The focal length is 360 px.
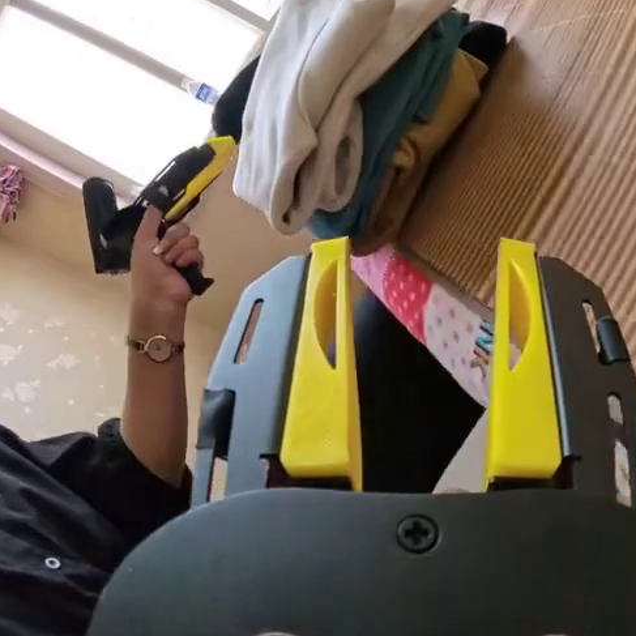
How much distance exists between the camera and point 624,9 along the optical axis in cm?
16.7

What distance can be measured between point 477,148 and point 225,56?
1395 mm

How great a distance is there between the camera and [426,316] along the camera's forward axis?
33.5 centimetres

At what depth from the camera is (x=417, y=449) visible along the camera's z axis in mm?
363

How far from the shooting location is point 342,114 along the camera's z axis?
11.94 inches

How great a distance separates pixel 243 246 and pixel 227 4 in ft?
3.293

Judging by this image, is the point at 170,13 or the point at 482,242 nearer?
the point at 482,242

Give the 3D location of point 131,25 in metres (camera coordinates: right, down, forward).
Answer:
(-0.854, -1.103, 1.125)

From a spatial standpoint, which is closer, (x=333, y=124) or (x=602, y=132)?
(x=602, y=132)

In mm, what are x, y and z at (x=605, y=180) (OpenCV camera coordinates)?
(188, -87, 180)

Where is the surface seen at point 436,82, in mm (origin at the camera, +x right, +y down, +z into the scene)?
(111, -237, 307)

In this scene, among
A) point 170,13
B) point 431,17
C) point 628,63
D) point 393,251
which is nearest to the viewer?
point 628,63

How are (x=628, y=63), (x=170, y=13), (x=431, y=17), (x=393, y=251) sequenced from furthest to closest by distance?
(x=170, y=13), (x=393, y=251), (x=431, y=17), (x=628, y=63)

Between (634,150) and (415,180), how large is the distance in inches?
9.02

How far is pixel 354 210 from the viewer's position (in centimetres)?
35.1

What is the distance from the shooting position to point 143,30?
114.5 cm

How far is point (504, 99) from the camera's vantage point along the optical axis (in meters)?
0.300

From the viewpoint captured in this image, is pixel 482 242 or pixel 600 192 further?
pixel 482 242

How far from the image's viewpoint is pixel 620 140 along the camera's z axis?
6.74 inches

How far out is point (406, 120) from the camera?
316mm

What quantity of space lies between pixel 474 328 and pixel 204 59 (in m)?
1.550

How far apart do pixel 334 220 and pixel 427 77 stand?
0.175 metres

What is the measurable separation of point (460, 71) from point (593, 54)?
0.484 ft
